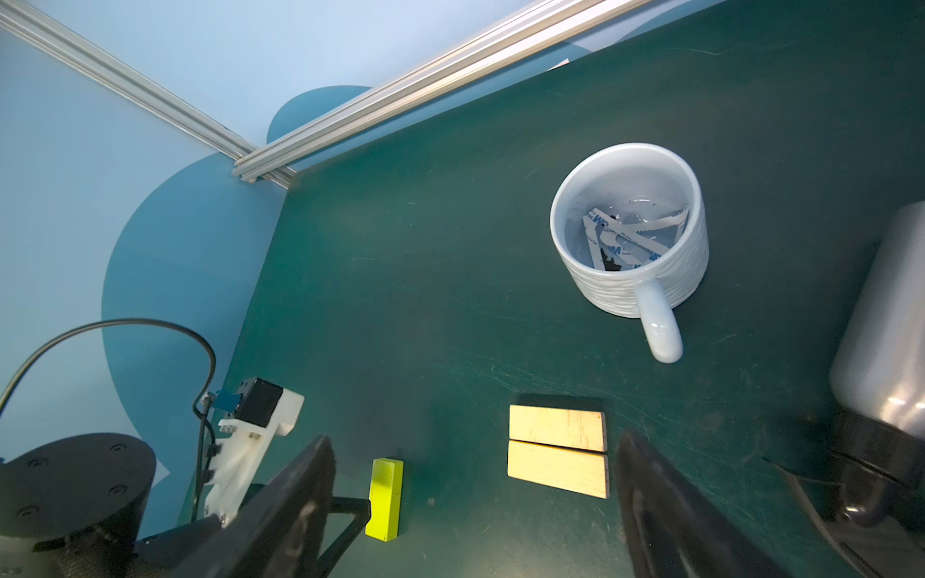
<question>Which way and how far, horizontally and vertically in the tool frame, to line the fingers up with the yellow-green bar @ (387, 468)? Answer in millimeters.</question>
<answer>75 millimeters left; 228 millimeters down</answer>
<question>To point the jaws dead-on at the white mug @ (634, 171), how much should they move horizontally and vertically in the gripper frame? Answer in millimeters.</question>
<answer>126 millimeters right; 38 millimeters up</answer>
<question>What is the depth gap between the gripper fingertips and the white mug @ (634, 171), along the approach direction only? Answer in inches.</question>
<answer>7 inches</answer>
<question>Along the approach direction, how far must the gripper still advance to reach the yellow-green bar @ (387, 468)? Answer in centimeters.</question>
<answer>14 centimeters</answer>
